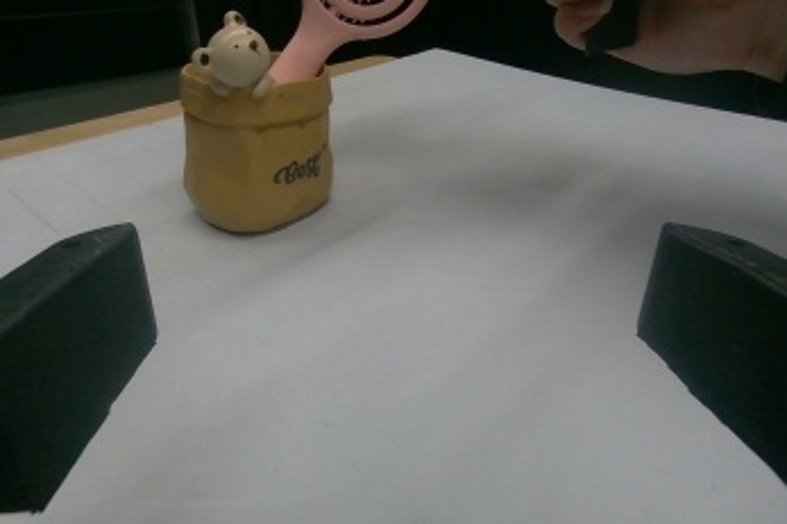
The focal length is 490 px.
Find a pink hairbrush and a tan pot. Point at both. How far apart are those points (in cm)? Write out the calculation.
Pink hairbrush: pixel (336, 30), depth: about 26.0 cm
Tan pot: pixel (257, 141), depth: about 24.0 cm
Difference across the image: about 7.4 cm
Depth difference = 26.0 - 24.0 = 2.0 cm
Distance = sqrt(difference across the image^2 + depth difference^2) = sqrt(7.4^2 + 2.0^2) = 7.7 cm
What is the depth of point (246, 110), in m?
0.232
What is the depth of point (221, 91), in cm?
22.4
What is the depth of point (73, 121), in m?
1.557
